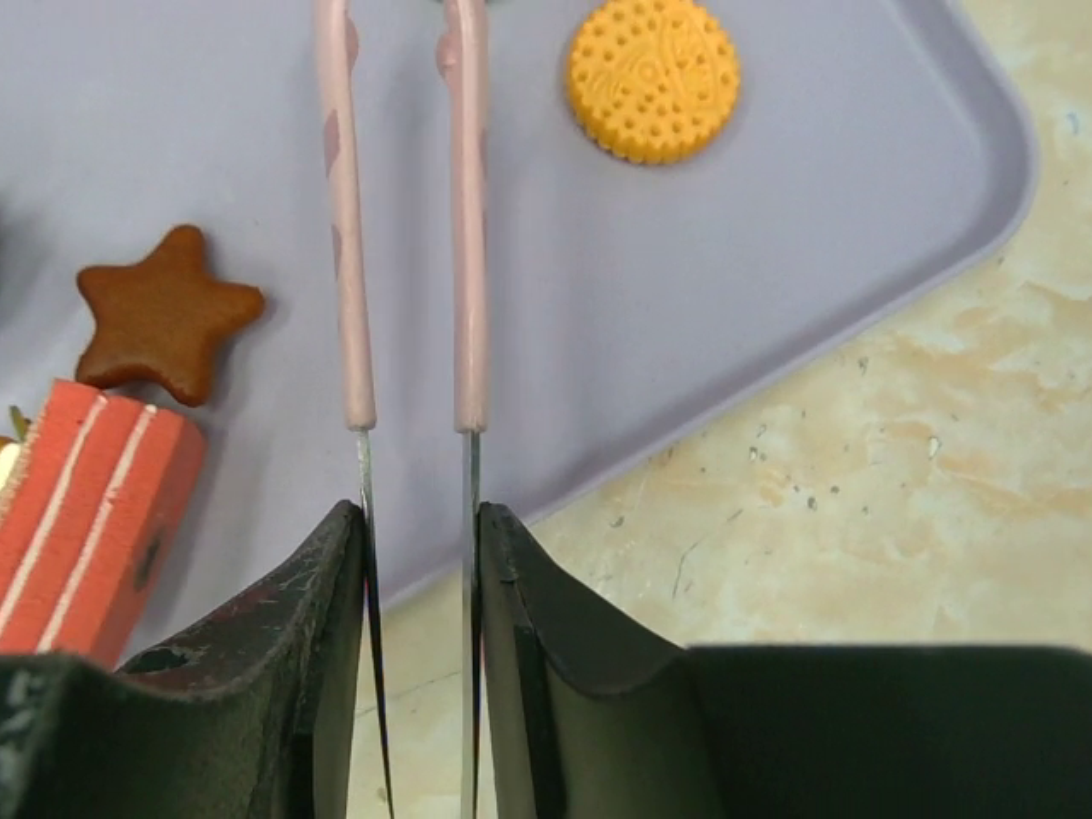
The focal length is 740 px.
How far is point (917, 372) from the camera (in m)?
0.208
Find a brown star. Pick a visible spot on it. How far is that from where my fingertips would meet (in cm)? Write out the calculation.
Where the fingertips would meet: pixel (427, 516), depth ≈ 14.9 cm
Brown star: pixel (168, 314), depth ≈ 18.8 cm
Ahead = object depth − fingertip depth = 18.8 − 14.9 = 3.9 cm
Right of the fingertips ≈ -6.8 cm
Down from the fingertips ≈ -4.6 cm
Total distance = √(ahead² + right² + down²) = √(3.9² + (-6.8)² + (-4.6)²) = 9.1 cm
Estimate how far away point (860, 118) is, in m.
0.214
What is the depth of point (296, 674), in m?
0.072
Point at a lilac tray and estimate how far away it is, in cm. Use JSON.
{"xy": [113, 115], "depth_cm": 20.5}
